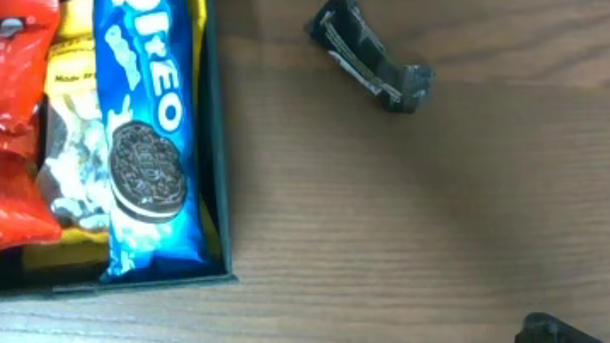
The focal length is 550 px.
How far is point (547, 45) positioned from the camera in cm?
38.4

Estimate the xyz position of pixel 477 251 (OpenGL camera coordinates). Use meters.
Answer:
(0.104, -0.049, -0.354)

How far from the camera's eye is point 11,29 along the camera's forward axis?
26.5 centimetres

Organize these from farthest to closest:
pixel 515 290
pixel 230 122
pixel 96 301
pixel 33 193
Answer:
pixel 515 290 → pixel 230 122 → pixel 96 301 → pixel 33 193

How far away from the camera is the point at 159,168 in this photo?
0.235 metres

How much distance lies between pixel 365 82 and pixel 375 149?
4.1cm

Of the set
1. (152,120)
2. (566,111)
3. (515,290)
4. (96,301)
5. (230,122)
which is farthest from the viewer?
(566,111)

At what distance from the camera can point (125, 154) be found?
23.5cm

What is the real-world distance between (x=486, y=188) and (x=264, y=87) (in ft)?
0.498

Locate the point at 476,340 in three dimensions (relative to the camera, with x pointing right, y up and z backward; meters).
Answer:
(0.101, -0.100, -0.345)

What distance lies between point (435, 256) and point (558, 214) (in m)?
0.087

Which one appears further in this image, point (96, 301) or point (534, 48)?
point (534, 48)

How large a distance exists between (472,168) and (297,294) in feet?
0.446

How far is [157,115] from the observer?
9.30 inches

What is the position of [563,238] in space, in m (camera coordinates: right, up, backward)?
(0.160, -0.041, -0.367)

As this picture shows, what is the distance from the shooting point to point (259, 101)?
1.105 feet

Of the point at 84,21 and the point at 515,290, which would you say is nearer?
the point at 84,21

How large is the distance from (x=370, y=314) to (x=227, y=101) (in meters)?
0.152

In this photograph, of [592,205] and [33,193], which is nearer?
[33,193]

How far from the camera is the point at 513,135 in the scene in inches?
14.56

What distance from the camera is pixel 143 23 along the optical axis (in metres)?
0.238

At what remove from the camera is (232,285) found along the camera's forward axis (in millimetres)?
318

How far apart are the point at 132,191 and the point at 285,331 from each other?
0.448 ft
